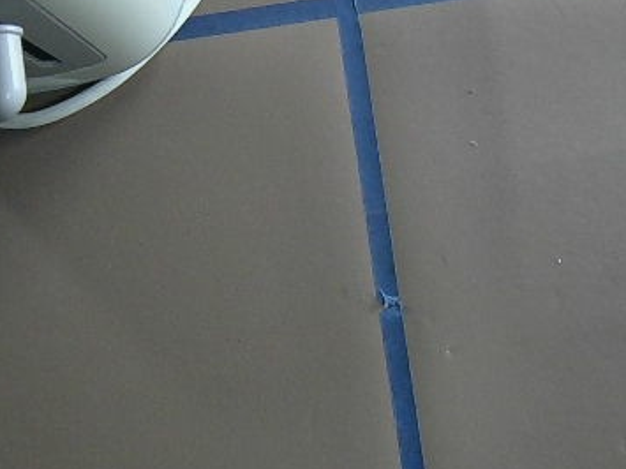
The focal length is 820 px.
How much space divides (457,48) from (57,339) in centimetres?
21.9

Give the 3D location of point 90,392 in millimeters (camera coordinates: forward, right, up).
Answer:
(364, -98, -70)

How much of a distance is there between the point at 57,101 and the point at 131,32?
70 mm

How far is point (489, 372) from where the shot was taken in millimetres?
359

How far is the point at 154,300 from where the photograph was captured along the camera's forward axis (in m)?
0.364

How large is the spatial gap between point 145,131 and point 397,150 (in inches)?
4.40

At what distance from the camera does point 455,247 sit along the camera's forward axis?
36.0cm

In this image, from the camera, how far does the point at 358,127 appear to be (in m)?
0.362

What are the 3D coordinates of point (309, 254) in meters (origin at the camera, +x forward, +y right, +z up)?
(0.362, -0.002, -0.009)

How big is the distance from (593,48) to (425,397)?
0.558ft

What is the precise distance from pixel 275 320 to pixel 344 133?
0.288 feet

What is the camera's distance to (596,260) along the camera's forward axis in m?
0.358

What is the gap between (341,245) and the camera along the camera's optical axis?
36.1 cm

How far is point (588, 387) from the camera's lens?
0.358m

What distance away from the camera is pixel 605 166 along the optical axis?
0.358 meters

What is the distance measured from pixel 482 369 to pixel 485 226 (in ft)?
0.206

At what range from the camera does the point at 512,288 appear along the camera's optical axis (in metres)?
0.359

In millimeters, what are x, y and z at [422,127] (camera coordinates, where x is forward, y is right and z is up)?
(361, 48, 47)
